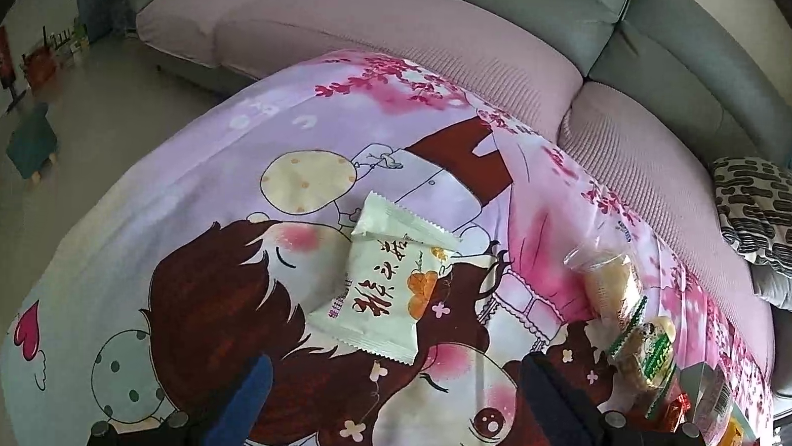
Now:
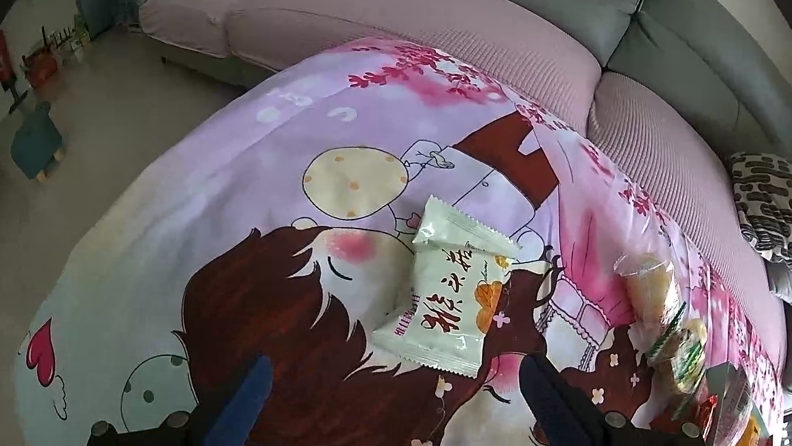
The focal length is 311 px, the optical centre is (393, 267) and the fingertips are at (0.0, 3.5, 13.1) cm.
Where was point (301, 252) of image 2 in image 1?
[252, 242]
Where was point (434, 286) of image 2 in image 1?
[367, 272]
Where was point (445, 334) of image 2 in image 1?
[376, 318]
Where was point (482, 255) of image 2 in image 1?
[418, 246]
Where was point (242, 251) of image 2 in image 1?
[203, 241]
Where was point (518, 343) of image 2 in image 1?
[459, 334]
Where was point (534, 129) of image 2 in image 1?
[493, 133]
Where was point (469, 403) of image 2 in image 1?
[405, 389]
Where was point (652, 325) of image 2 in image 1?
[612, 322]
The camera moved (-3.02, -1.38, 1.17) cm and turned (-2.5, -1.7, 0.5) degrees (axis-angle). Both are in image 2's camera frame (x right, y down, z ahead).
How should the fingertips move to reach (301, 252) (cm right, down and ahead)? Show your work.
In image 1: (252, 242)
Lens distortion: too large to triangulate
Estimated depth: about 16.8 cm
Right of the camera = (x - centre x) * depth / focal length = (301 - 393) * 16.8 / 311 = -5.0 cm
Down from the camera = (y - centre y) * depth / focal length = (252 - 267) * 16.8 / 311 = -0.8 cm
From the fingertips = (right, down, depth) - fingertips = (-5.0, -0.8, 16.8) - (0.0, 3.5, 13.1) = (-5.0, -4.3, 3.7) cm
Is that point where the fingertips would close? no
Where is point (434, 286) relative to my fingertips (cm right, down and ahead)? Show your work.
In image 1: (367, 272)
Lens distortion: small
Without the rotation = (367, 272) rotated by (2.5, 1.7, -0.5) degrees = (376, 259)
Shift in x = 376 - 434 = -58 px
Pixels from centre = 376 - 393 = -17 px
Depth = (focal length * move right - pixels from centre * move ahead) / shift = (311 * (-3.02) - (-17) * 1.17) / (-58) = (-939.22 - (-19.89)) / (-58) = -919.33 / (-58) = 15.9 cm
Right of the camera = (x - centre x) * depth / focal length = (434 - 393) * 15.9 / 311 = 2.1 cm
Down from the camera = (y - centre y) * depth / focal length = (286 - 267) * 15.9 / 311 = 1.0 cm
From the fingertips = (right, down, depth) - fingertips = (2.1, 1.0, 15.9) - (0.0, 3.5, 13.1) = (2.1, -2.5, 2.8) cm
Is that point where the fingertips would close? no
